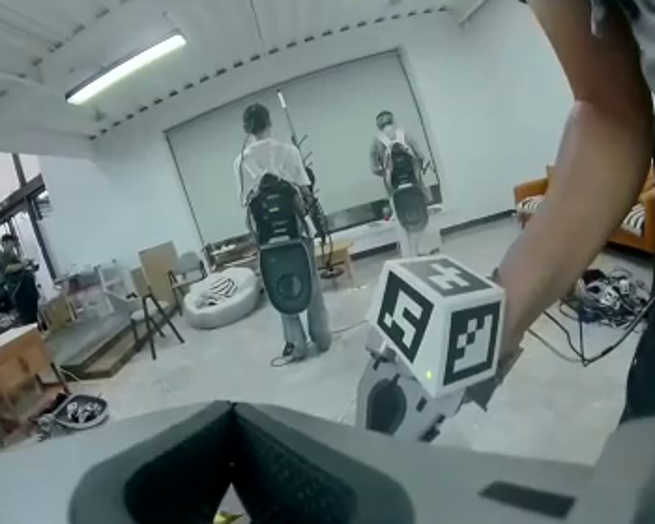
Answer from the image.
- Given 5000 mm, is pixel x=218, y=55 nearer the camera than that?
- yes
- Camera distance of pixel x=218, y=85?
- 323.2 cm
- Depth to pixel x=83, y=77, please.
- 171.8 cm
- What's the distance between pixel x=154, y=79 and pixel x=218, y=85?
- 90.9 cm
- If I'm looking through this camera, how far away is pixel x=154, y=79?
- 252.5 cm
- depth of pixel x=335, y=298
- 292.3 cm
